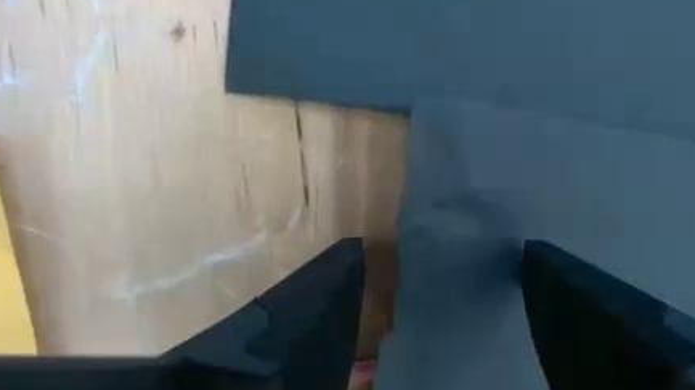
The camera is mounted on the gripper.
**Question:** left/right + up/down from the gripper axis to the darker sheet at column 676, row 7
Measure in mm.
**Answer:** right 52 millimeters, up 51 millimeters

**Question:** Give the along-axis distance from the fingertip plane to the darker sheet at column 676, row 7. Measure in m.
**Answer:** ~0.024 meters

